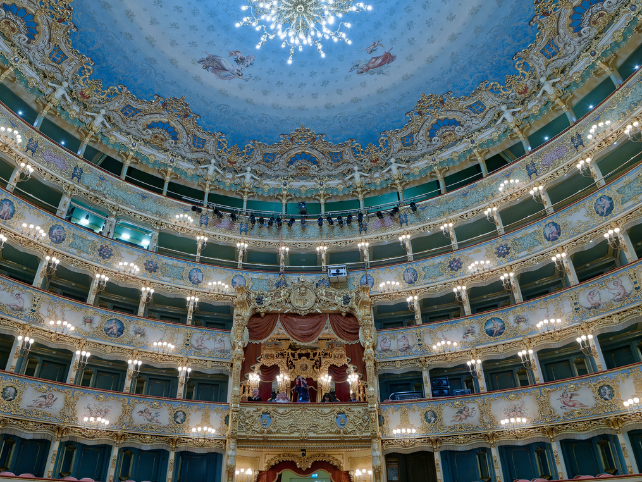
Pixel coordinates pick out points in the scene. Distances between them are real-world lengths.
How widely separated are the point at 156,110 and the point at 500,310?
2095 centimetres

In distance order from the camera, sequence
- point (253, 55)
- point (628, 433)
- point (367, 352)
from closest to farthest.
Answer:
point (628, 433), point (367, 352), point (253, 55)

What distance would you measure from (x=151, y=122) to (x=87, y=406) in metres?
16.0

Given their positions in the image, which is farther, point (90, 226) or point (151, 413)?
point (90, 226)

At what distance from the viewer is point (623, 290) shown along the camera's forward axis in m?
18.0

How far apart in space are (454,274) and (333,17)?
1477cm

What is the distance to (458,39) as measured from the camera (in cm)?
2500

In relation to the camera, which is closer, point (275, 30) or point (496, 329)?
point (496, 329)

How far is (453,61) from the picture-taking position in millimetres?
25803

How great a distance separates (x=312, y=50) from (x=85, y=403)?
21122 mm

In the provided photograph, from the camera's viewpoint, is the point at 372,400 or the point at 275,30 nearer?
the point at 372,400

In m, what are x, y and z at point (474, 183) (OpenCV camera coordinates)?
(8.25, -3.07, 25.85)

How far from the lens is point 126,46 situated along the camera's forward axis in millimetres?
24095

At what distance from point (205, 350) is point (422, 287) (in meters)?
11.3

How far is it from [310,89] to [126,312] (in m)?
16.3

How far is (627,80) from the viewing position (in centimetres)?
2055

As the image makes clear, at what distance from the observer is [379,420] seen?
20.6 meters

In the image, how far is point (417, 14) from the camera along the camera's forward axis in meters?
24.7

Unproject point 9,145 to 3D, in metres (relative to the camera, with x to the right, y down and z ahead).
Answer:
(-13.83, -4.23, 20.10)

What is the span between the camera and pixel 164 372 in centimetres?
2385

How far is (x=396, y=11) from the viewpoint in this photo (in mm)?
24817

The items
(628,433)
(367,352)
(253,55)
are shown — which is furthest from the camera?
(253,55)

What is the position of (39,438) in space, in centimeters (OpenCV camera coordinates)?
(-1174, 823, 1863)
